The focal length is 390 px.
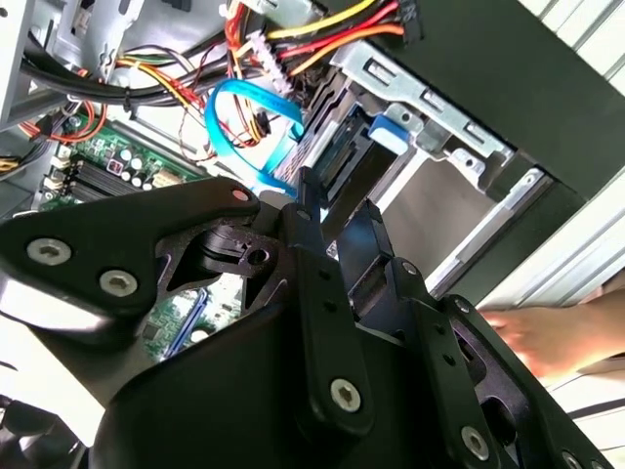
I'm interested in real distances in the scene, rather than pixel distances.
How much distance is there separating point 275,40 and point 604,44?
0.972ft

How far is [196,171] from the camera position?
0.317m

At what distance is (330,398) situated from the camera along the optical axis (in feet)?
0.206

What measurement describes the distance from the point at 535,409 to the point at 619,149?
11.7 centimetres

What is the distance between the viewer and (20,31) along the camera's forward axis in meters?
0.134

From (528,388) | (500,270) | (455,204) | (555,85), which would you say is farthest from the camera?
(455,204)

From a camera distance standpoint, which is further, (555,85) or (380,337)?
(555,85)

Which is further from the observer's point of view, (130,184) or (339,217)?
(130,184)

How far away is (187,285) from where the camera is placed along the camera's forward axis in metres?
0.108

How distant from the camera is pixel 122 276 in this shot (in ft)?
0.225

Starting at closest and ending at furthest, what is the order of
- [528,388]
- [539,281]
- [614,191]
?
1. [528,388]
2. [614,191]
3. [539,281]

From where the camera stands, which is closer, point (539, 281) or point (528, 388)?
point (528, 388)

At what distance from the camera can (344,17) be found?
11.9cm

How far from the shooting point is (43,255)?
6.5 centimetres

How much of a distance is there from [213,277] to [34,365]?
52 mm

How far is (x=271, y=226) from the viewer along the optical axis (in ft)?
0.387

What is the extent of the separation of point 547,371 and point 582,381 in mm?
135

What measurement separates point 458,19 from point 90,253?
0.419 ft

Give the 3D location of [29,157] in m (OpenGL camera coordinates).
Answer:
(-0.214, 0.057, -0.290)

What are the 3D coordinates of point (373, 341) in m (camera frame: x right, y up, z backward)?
(0.014, -0.025, -0.089)

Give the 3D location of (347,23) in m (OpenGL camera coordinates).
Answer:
(0.011, 0.066, -0.122)

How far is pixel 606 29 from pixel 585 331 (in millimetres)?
276

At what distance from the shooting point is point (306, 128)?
9.06 inches
